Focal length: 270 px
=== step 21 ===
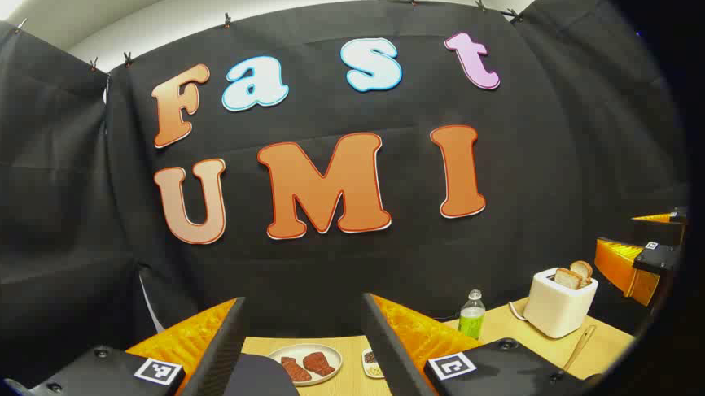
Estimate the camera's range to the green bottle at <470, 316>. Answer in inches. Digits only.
19.1
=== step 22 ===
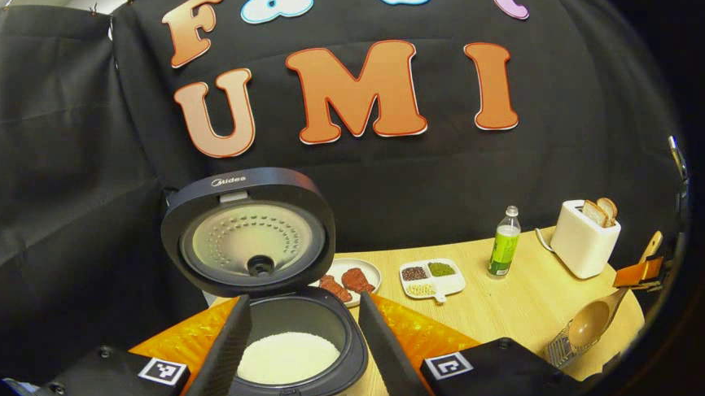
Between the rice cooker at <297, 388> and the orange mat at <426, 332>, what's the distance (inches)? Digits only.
9.4
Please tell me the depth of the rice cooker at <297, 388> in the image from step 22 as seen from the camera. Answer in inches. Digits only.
8.7
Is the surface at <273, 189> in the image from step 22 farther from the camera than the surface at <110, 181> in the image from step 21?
no
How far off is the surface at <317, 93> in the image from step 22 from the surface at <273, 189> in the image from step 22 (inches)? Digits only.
19.7
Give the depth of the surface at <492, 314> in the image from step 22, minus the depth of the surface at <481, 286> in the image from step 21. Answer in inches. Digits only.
-10.3
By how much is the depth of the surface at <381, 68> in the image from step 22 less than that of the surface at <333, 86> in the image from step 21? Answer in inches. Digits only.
4.4
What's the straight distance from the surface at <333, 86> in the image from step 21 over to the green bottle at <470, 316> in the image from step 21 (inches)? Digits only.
30.8
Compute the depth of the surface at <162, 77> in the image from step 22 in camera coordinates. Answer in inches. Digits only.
26.4
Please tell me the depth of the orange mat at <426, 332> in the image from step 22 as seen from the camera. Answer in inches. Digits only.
3.9
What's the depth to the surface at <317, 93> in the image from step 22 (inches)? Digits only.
25.6
